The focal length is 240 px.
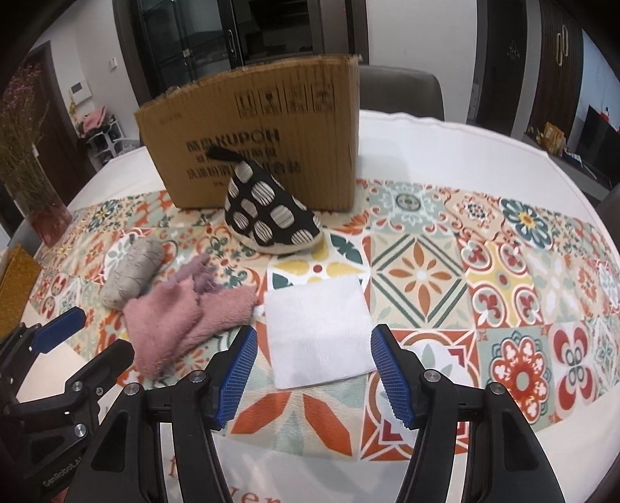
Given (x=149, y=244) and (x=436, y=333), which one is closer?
(x=436, y=333)

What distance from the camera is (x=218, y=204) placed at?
261 mm

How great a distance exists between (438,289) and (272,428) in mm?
166

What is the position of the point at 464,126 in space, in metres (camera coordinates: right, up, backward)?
(0.347, 0.322, -0.396)

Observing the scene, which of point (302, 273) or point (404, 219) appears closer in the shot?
point (302, 273)

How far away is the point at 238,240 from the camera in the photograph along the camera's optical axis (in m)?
0.235

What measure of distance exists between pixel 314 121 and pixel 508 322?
0.235m

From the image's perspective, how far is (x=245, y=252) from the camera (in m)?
0.225

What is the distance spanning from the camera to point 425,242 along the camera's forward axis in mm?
211

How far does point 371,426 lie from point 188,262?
217mm

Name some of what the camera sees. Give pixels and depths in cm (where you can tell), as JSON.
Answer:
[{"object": "white folded cloth", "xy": [316, 332], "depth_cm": 16.7}, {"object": "pink cloth", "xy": [178, 317], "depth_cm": 16.5}, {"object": "yellow woven mat", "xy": [16, 282]}]

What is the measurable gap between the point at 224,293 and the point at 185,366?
0.072 meters

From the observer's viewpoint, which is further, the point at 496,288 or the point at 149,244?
the point at 149,244

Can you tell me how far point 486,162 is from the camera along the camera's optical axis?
0.304 metres

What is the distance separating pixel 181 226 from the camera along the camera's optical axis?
0.860 ft

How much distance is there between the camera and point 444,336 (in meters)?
0.156

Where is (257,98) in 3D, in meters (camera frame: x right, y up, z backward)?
(-0.045, 0.134, -0.152)

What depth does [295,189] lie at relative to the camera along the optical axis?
0.740 ft
